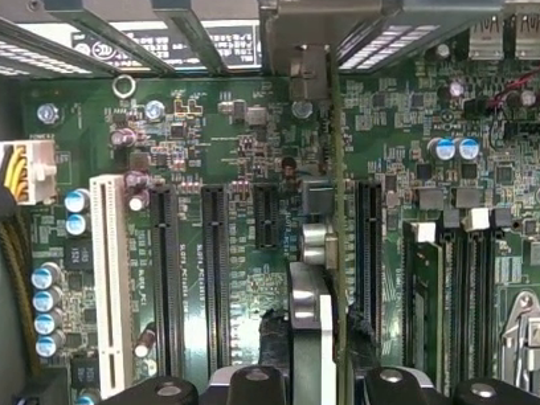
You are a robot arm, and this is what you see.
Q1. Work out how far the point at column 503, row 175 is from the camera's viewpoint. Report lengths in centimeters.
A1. 21.0cm

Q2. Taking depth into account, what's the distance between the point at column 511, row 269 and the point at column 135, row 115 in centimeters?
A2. 16.6cm

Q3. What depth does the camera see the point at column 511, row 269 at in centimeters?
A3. 21.5cm

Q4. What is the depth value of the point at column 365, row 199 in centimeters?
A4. 20.6cm

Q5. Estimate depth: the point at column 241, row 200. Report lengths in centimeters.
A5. 21.1cm

